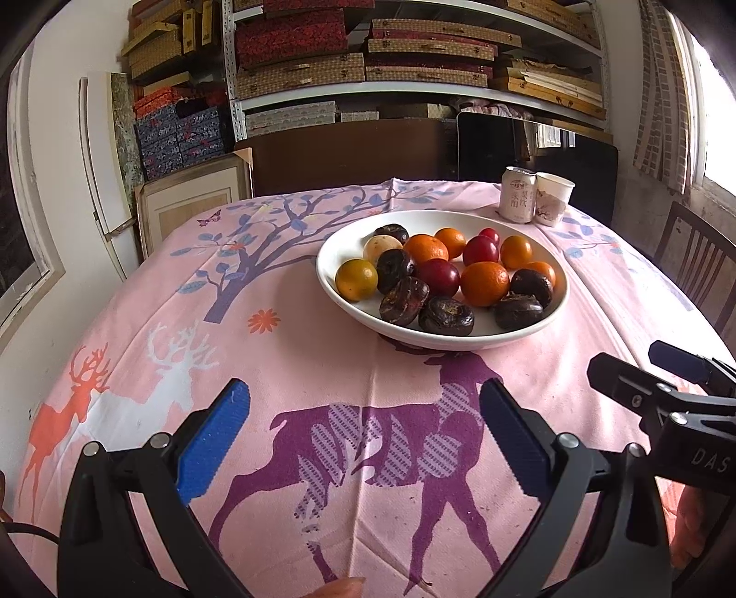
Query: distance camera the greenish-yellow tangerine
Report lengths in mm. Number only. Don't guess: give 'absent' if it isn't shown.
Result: 235
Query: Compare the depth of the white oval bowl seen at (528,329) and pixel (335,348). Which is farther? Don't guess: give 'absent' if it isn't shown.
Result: pixel (335,348)
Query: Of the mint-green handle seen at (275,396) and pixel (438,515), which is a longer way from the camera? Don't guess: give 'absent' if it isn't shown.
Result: absent
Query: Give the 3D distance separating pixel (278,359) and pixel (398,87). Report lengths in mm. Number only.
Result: 1171
